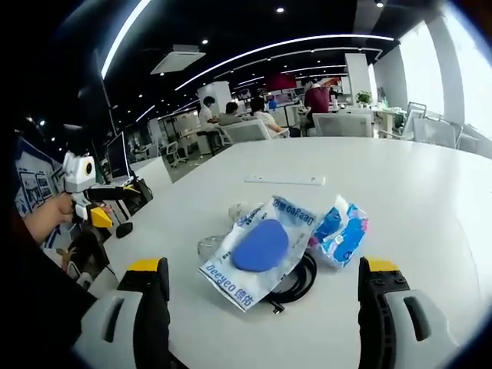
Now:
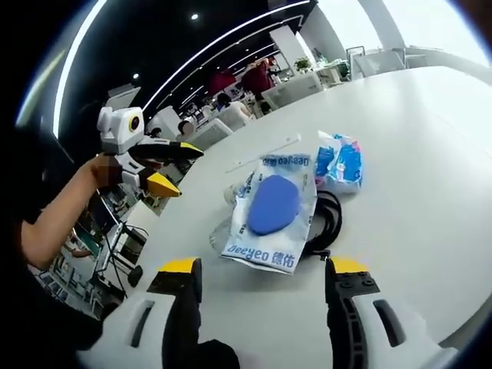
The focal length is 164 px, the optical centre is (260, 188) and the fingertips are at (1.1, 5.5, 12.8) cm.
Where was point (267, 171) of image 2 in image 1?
[273, 213]
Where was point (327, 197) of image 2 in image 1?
[310, 261]
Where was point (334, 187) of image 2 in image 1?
[321, 257]
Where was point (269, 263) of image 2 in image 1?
[232, 294]
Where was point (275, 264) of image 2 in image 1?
[236, 298]
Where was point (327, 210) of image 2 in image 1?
[305, 271]
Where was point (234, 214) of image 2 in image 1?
[225, 238]
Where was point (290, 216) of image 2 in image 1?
[269, 265]
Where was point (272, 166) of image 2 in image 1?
[279, 209]
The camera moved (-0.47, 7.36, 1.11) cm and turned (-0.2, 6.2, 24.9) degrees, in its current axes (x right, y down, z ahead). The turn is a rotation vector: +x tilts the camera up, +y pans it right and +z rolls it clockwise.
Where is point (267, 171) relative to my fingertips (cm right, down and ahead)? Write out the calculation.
Same point in image 1: (273, 213)
Lens distortion: small
Corrected for the turn = (273, 213) rotated by (0.2, -6.2, -24.9) degrees = (265, 208)
Disparity in y = 208 - 171 = 37 px
Pixels from centre = 208 - 188 = 20 px
Depth = (focal length * move down - pixels from centre * move ahead) / disparity = (164 * 7.36 - 20 * 1.11) / 37 = (1207.04 - 22.2) / 37 = 1184.84 / 37 = 32.0 cm
Right of the camera = (x - centre x) * depth / focal length = (267 - 260) * 32.0 / 164 = 1.4 cm
Down from the camera = (y - centre y) * depth / focal length = (171 - 188) * 32.0 / 164 = -3.3 cm
From the fingertips = (right, down, depth) - fingertips = (1.4, -3.3, 32.0) - (1.1, 5.5, 12.8) = (0.3, -8.8, 19.2) cm
Would closing now pinch that exact spot? no
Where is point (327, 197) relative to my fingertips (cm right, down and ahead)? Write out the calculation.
Same point in image 1: (310, 261)
Lens distortion: too large to triangulate
Estimated depth ≈ 28.3 cm
Right of the camera ≈ 12.2 cm
Down from the camera ≈ 1.8 cm
From the fingertips = (right, down, depth) - fingertips = (12.2, 1.8, 28.3) - (1.1, 5.5, 12.8) = (11.1, -3.7, 15.5) cm
Would closing now pinch that exact spot? no
